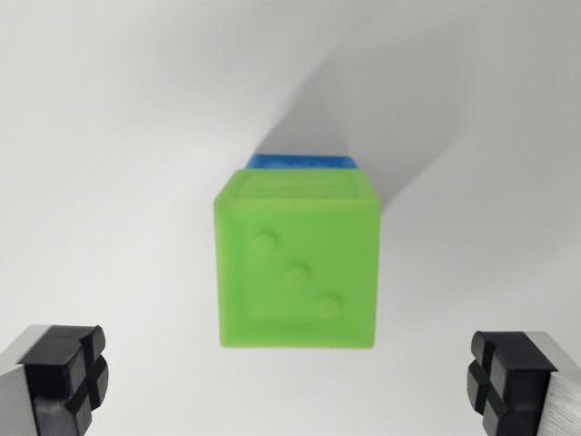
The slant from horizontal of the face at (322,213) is 4 deg.
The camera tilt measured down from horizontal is 73 deg.
